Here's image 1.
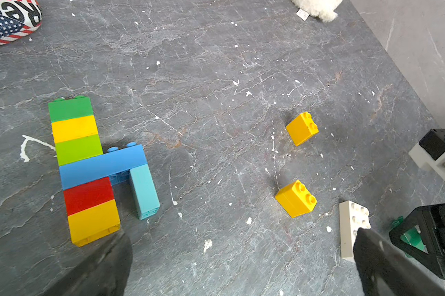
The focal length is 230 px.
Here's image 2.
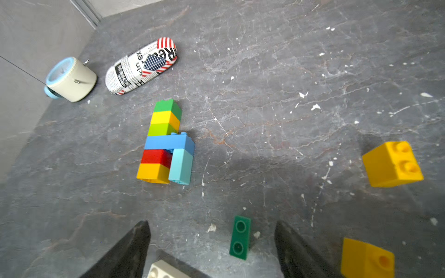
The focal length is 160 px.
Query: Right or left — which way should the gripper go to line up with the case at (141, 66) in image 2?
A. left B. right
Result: A. left
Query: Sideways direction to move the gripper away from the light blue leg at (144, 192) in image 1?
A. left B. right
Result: B. right
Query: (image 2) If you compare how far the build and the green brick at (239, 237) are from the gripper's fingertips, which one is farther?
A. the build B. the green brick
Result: A. the build
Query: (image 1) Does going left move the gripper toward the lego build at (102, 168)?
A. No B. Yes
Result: B. Yes
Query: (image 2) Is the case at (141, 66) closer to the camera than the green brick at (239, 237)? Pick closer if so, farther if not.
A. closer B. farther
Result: B. farther
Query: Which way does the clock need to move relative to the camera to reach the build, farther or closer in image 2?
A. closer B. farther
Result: A. closer
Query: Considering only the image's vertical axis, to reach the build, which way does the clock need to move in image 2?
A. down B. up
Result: A. down
